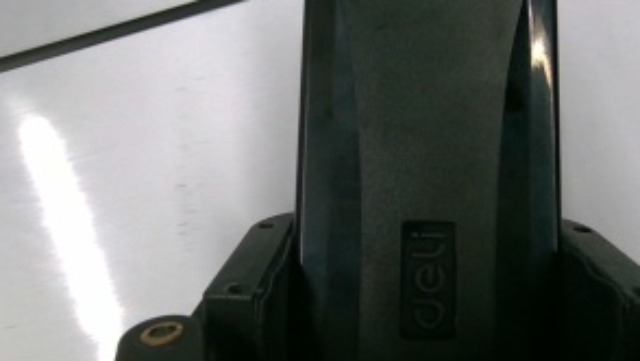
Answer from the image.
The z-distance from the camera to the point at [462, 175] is 3.0 in.
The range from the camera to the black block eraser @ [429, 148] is 3.0 in.
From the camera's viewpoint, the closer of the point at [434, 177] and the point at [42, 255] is the point at [434, 177].
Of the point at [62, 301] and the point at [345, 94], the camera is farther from the point at [62, 301].
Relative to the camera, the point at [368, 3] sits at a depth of 3.2 in.
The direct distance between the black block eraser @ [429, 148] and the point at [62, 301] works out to 3.5 in.
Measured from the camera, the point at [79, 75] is 4.7 in away.
